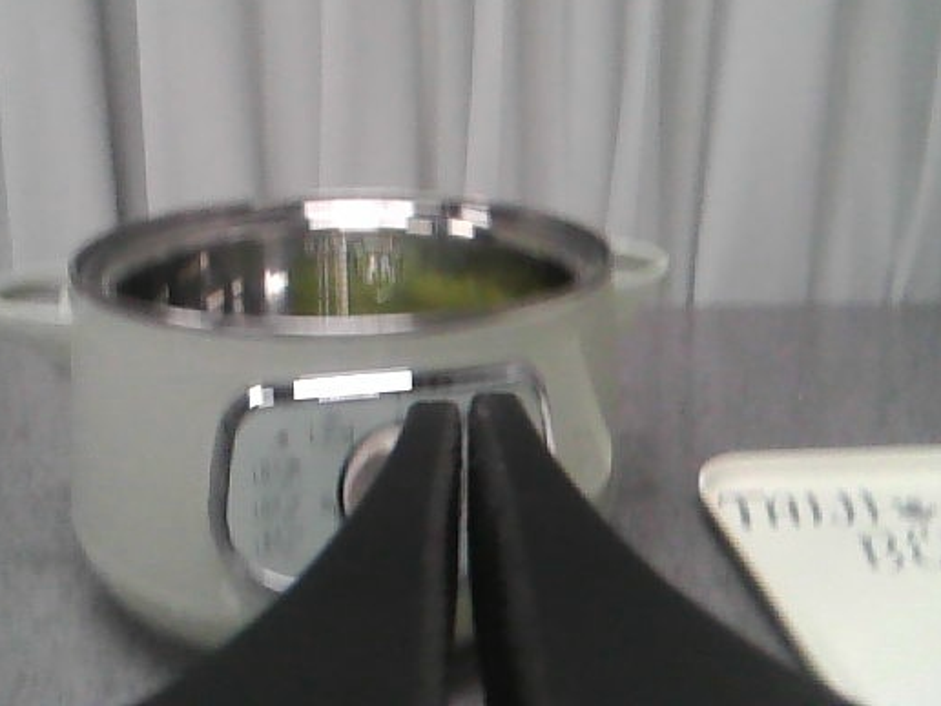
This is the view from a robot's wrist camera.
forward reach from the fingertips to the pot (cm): 16.2
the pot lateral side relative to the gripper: left
